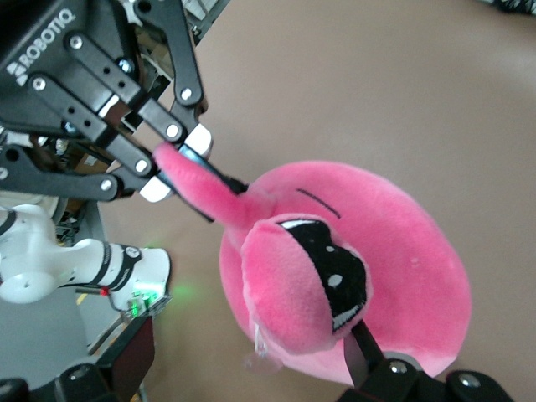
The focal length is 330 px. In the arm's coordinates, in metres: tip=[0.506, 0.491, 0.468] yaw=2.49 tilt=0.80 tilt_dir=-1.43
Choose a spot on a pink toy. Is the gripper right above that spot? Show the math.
Pink toy: at (319, 234)
Spot straight below the gripper: (249, 320)
Error right in the picture ~ 0.050 m
Error up in the picture ~ 0.032 m
Picture right, in the arm's axes = (cos(yaw), sin(yaw)) = (cos(2.49), sin(2.49)) = (-0.795, 0.606)
Picture up, in the arm's axes = (-sin(yaw), cos(yaw)) = (-0.606, -0.795)
Move = error right * picture right + error up * picture up = 0.050 * (-0.795, 0.606) + 0.032 * (-0.606, -0.795) = (-0.059, 0.005) m
Goal = tip + move = (0.506, 0.491) + (-0.059, 0.005) = (0.447, 0.496) m
Length of the move = sqrt((-0.059)**2 + 0.005**2) = 0.059 m
Lined up (within 0.02 m)? 0.059 >= 0.02, so no
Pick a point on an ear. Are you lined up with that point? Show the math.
Ear: at (198, 186)
Spot straight below the gripper: (249, 320)
Error right in the picture ~ -0.003 m
Error up in the picture ~ 0.062 m
Picture right, in the arm's axes = (cos(yaw), sin(yaw)) = (cos(2.49), sin(2.49)) = (-0.795, 0.606)
Picture up, in the arm's axes = (-sin(yaw), cos(yaw)) = (-0.606, -0.795)
Move = error right * picture right + error up * picture up = -0.003 * (-0.795, 0.606) + 0.062 * (-0.606, -0.795) = (-0.035, -0.051) m
Goal = tip + move = (0.506, 0.491) + (-0.035, -0.051) = (0.471, 0.440) m
Length of the move = sqrt((-0.035)**2 + (-0.051)**2) = 0.062 m
Lined up (within 0.02 m)? 0.062 >= 0.02, so no
